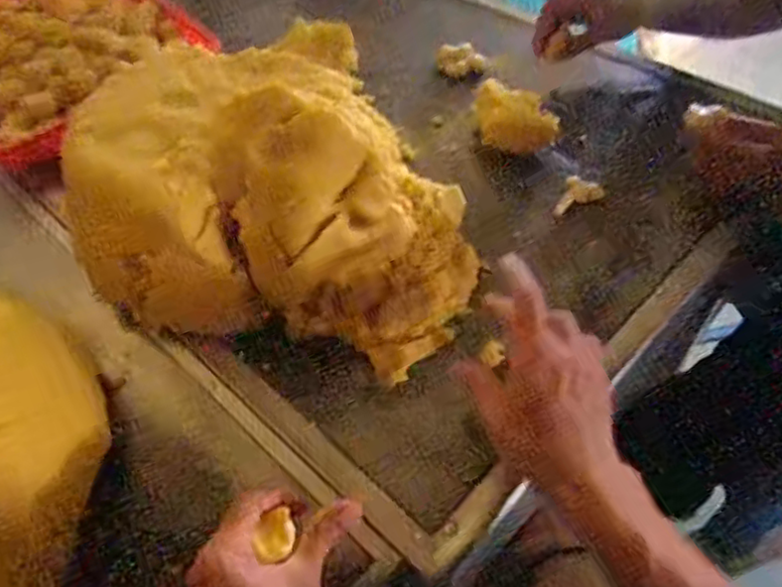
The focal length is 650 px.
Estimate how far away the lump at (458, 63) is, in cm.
76.9
